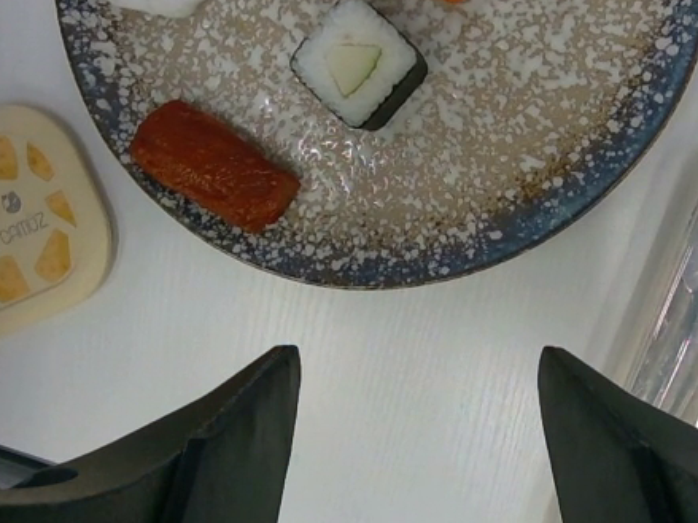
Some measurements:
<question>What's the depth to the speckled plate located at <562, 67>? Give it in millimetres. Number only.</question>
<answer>252</answer>
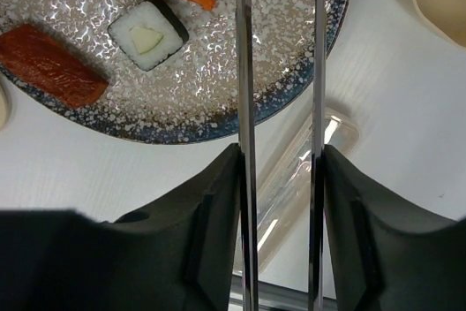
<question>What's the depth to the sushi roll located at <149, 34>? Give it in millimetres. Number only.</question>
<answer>239</answer>
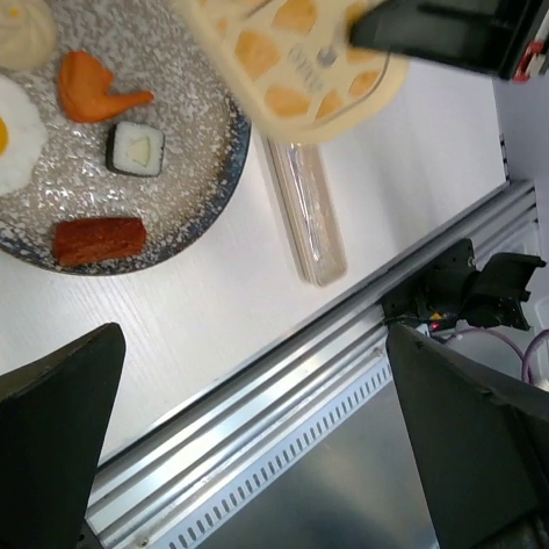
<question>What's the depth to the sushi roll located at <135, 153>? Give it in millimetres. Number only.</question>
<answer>362</answer>
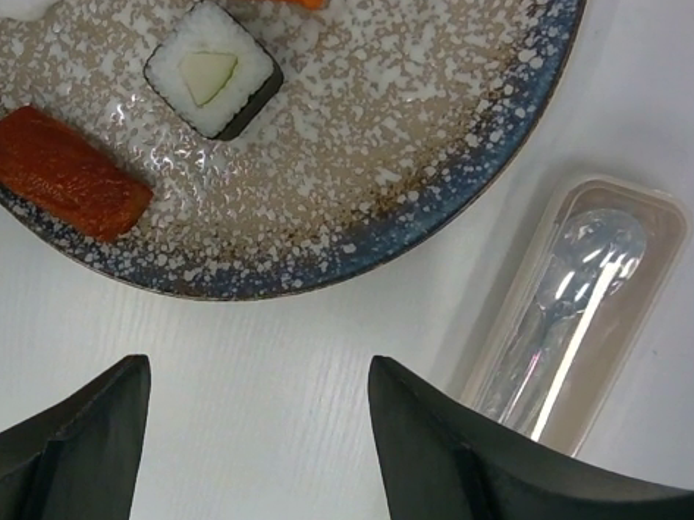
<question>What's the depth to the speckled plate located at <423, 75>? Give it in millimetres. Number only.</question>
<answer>227</answer>
